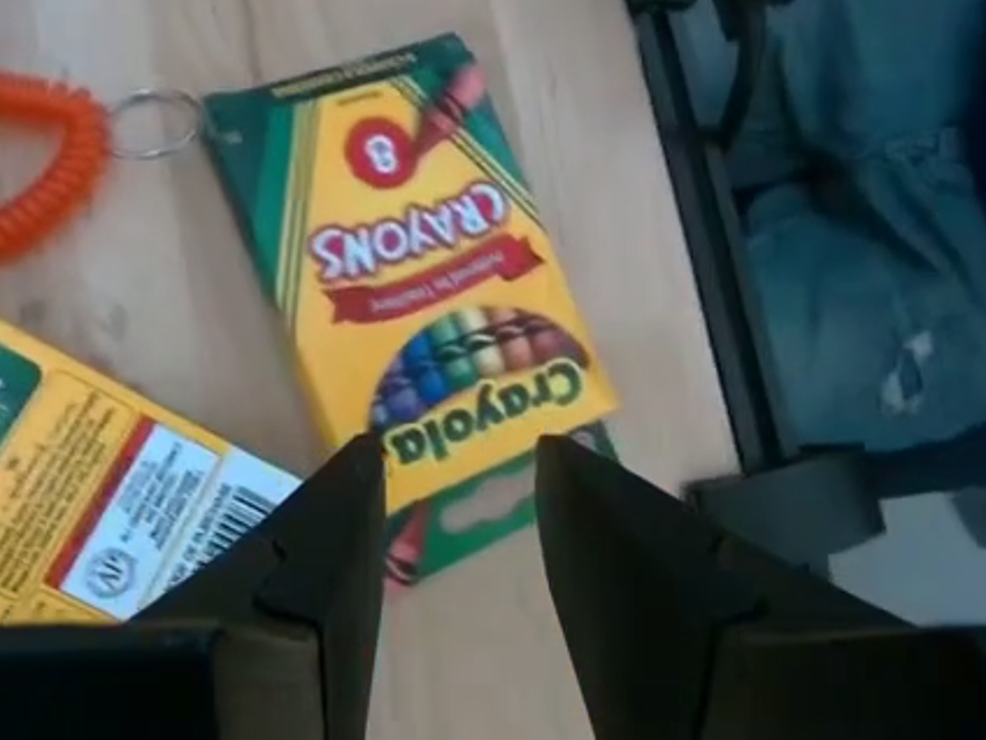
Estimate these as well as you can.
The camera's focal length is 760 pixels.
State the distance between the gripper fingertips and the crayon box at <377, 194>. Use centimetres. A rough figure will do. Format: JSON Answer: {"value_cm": 8}
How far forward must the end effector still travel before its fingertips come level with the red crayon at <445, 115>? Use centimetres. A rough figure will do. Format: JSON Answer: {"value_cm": 10}
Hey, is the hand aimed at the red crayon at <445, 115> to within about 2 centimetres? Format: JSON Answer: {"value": false}
